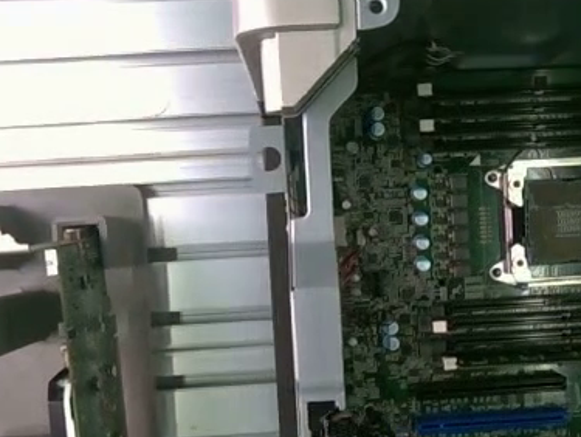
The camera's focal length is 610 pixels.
Q1. I'm trying to tell which is farther from the camera, the gpu seen at column 92, row 375 or the spot at column 247, row 174.
A1. spot at column 247, row 174

Q2. The motherboard seen at column 561, row 312 is how far from the camera? (Unit: cm) Digits only.
A2. 35.2

Q3. How far is the spot at column 124, row 310 from me, looking through this camera? (Unit: cm) Digits only.
A3. 37.5

Q4. Does the gap between the lens and the spot at column 578, row 434 exceed 72 cm? Answer yes or no.
A4. No.

Q5. How far away from the viewer does the spot at column 358, row 203 sit? (Unit: cm) Digits only.
A5. 35.8

Q6. How far do you reckon the motherboard seen at column 561, row 312 is from the gpu seen at column 92, row 375? (Unit: cm) Digits only.
A6. 26.8

